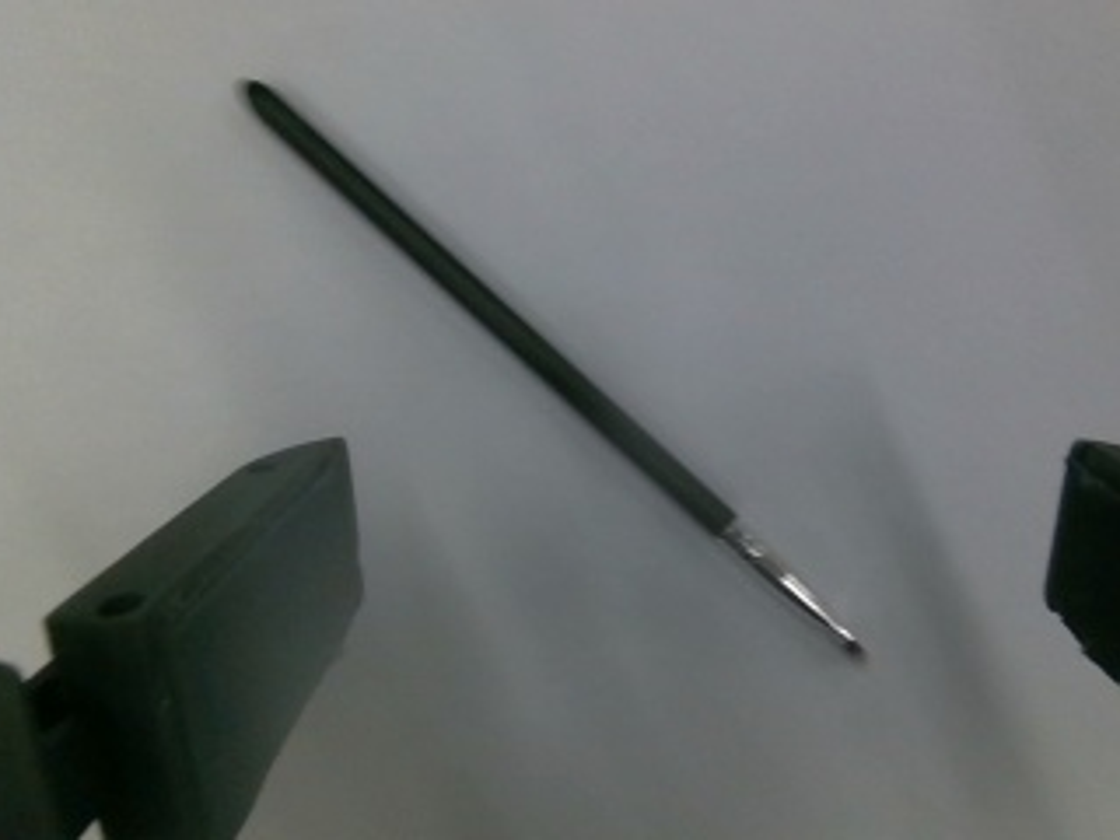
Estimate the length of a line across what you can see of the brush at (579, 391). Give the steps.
True size ≈ 15.2 cm
Endpoints: (246, 87), (864, 651)
Size in the image = √((864 - 246)² + (651 - 87)²) = 837 px
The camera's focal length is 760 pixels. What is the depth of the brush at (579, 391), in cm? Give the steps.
Depth = focal length × true size / size in the image = 760 × 15.2 / 837 = 13.8 cm
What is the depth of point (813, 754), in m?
0.145
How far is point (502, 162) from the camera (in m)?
0.136
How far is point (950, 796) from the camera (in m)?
0.146
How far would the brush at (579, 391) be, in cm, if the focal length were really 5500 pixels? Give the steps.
Depth = focal length × true size / size in the image = 5500 × 15.2 / 837 = 99.9 cm
